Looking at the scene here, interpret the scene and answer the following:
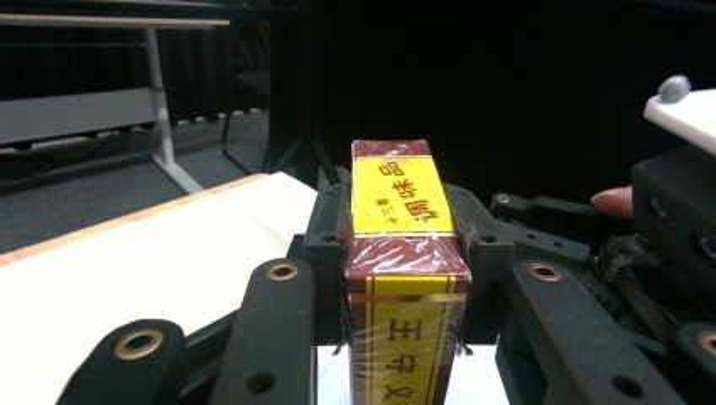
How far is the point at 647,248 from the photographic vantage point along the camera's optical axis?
0.13 m

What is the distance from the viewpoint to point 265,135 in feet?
7.45

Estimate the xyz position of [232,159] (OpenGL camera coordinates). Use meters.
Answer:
(-0.666, 0.231, -1.938)

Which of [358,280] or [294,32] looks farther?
[294,32]

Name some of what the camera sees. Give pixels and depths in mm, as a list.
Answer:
- box (404, 253): 76 mm

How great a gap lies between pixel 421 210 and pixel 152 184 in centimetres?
186.5

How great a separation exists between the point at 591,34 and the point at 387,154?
3.104 ft

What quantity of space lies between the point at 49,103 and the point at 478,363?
1.75 metres

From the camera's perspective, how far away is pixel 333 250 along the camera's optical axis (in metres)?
0.07

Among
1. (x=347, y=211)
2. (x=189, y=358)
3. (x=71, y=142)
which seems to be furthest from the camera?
(x=71, y=142)

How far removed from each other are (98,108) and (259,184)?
53.23 inches

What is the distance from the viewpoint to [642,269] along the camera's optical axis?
125mm

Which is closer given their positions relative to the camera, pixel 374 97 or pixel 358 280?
pixel 358 280

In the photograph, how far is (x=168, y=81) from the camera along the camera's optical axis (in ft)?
6.76

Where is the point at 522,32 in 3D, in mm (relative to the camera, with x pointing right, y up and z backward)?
(409, 424, -906)

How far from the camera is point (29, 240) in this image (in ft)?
4.24

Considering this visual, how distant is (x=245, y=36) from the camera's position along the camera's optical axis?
156.8cm

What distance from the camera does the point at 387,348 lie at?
8.1 centimetres
